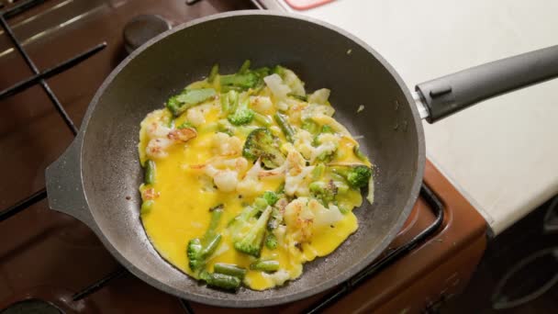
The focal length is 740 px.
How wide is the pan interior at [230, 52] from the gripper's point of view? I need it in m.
0.254 m

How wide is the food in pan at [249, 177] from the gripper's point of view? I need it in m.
0.184 m

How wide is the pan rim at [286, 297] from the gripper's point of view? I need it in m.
0.243 m

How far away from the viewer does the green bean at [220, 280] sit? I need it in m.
0.576 m

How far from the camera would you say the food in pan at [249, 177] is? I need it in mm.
630 mm

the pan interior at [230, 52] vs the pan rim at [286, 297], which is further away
the pan interior

